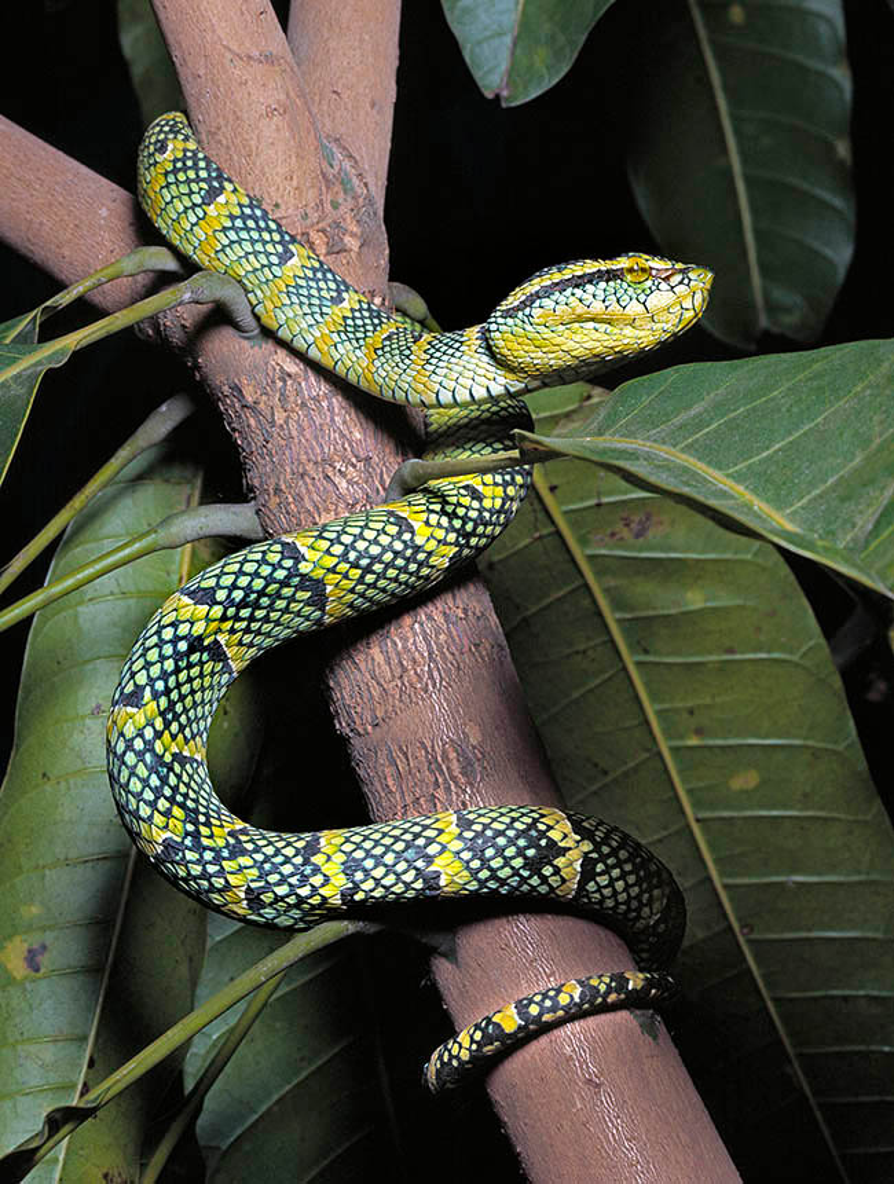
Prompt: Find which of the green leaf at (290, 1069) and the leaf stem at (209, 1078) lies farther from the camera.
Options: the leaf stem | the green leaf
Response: the green leaf

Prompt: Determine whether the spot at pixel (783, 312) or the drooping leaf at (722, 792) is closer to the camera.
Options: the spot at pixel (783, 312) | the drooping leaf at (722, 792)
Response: the drooping leaf at (722, 792)

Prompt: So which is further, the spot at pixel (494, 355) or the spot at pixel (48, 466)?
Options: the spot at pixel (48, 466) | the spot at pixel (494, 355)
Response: the spot at pixel (48, 466)

